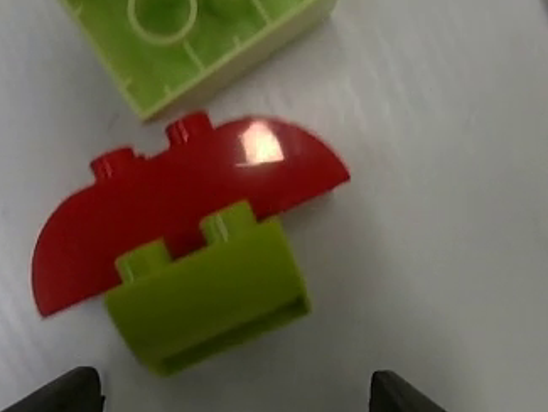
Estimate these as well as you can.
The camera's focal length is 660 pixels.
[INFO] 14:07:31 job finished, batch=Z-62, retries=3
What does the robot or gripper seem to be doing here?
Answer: It seems to be getting ready to pick up a toy building brick.
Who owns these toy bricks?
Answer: The photo doesn't show who owns them, so I can't tell.
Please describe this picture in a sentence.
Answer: A red toy brick with a curved outline lies between two green toy bricks on a smooth grey surface, with dark gripper tips at the bottom edge.
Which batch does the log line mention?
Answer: Batch Z-62
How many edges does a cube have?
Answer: Twelve edges
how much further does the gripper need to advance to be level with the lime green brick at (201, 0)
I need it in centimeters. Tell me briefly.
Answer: Still 4.4 cm.
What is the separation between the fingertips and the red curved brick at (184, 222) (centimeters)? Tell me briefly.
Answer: Around 4.6 cm to the red curved brick at (184, 222).
